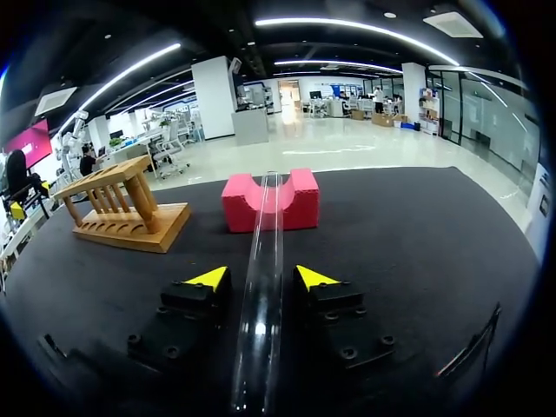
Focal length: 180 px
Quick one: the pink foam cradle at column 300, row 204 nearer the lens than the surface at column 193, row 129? yes
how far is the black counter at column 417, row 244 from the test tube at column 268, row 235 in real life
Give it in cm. 13 cm
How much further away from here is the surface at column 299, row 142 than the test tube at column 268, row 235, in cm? 324 cm
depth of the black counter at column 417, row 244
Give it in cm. 12 cm
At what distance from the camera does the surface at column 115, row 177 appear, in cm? 11 cm
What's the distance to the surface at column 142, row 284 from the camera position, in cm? 11 cm
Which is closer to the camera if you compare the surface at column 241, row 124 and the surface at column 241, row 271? the surface at column 241, row 271
